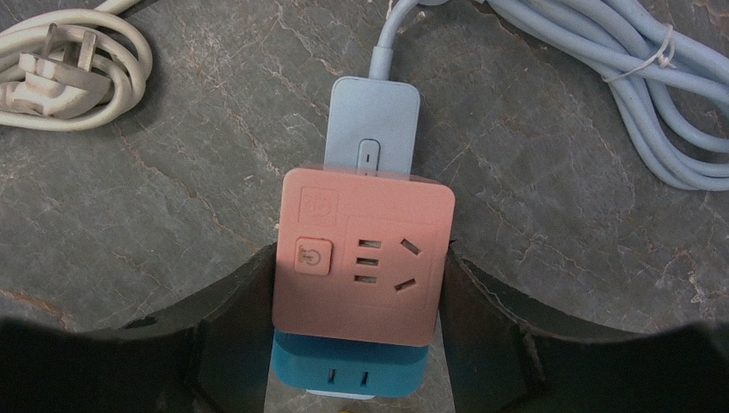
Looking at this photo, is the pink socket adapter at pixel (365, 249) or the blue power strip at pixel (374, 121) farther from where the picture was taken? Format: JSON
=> {"answer": "blue power strip"}
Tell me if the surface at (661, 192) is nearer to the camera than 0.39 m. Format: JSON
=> {"answer": true}
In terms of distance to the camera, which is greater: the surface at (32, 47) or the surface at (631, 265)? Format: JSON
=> {"answer": "surface at (631, 265)"}
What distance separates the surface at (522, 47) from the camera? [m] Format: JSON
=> {"answer_m": 0.201}
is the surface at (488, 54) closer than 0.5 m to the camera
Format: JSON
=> {"answer": true}
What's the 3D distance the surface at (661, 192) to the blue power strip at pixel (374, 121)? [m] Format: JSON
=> {"answer_m": 0.174}
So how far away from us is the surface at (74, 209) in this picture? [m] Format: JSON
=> {"answer_m": 0.219}
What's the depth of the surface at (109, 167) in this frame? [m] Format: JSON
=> {"answer_m": 0.215}
